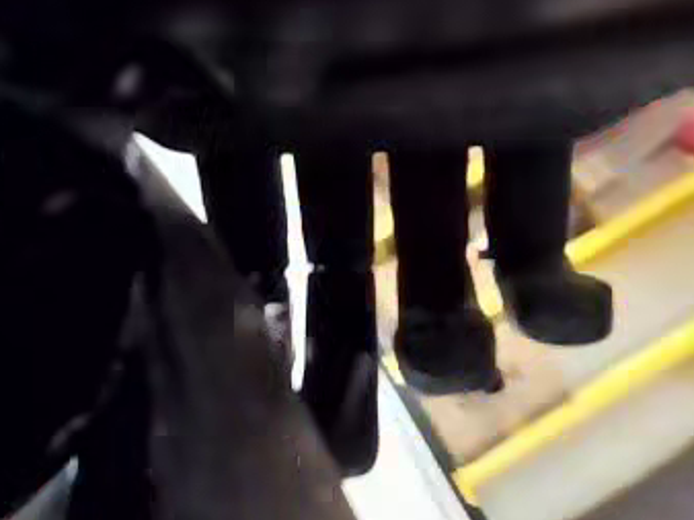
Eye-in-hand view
What's the camera's distance to the spot at pixel (x=317, y=479) in inches? No need to be exact.
Answer:
2 inches.
Give the depth of the spot at pixel (x=421, y=136) relative to the camera. (in inches) No need to be exact.
Answer:
3 inches.
What is the depth value of the spot at pixel (x=304, y=3) in inches? No need to be exact.
Answer:
2 inches.
depth from camera for the spot at pixel (x=46, y=461)
(in inches) No need to be exact.
Answer:
2 inches.
Estimate depth: the spot at pixel (x=235, y=114). (in inches) No need to be exact.
Answer:
3 inches.
So is the spot at pixel (x=134, y=91) further from the camera than 1 inch, would you say?
Answer:
Yes.
Could you work out the distance between the spot at pixel (x=621, y=83) and the spot at pixel (x=317, y=479) in inches? No need to be exact.
Answer:
2 inches.
